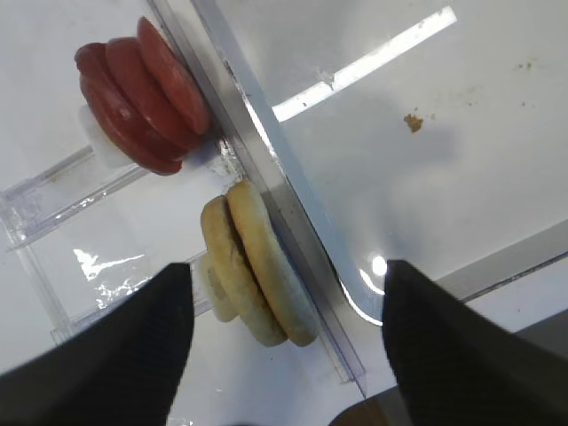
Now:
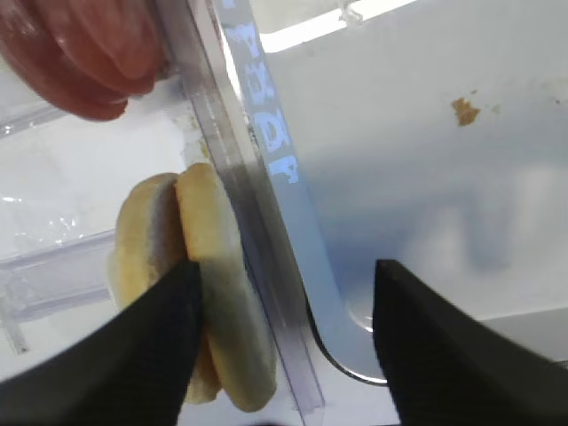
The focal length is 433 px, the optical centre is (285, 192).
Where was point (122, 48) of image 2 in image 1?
[195, 112]
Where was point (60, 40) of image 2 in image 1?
[148, 118]
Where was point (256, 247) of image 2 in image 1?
[289, 251]
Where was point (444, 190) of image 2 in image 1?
[414, 178]
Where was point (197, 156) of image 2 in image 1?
hidden
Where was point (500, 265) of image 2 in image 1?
[466, 223]
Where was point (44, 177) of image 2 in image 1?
[117, 234]
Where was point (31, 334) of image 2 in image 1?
hidden
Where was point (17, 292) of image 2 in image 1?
hidden
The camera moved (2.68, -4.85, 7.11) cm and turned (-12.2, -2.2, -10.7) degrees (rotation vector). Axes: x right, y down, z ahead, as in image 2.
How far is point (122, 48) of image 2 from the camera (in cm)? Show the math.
In image 1: (195, 112)
Lens distortion: small
Corrected for the turn = (195, 112) rotated by (12.2, 2.2, 10.7) degrees = (233, -3)
Shift in x = 233 - 122 = 111 px
Pixels from centre = 233 - 285 = -52 px
Depth = (focal length × move right - pixels from centre × move ahead) / shift = (433 × 2.68 - (-52) × 7.11) / 111 = (1160.44 - (-369.72)) / 111 = 1530.16 / 111 = 13.8 cm
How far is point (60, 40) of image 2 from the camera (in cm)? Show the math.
In image 1: (148, 118)
Lens distortion: small
Corrected for the turn = (148, 118) rotated by (12.2, 2.2, 10.7) degrees = (183, -5)
Shift in x = 183 - 60 = 123 px
Pixels from centre = 183 - 285 = -102 px
Depth = (focal length × move right - pixels from centre × move ahead) / shift = (433 × 2.68 - (-102) × 7.11) / 123 = (1160.44 - (-725.22)) / 123 = 1885.66 / 123 = 15.3 cm
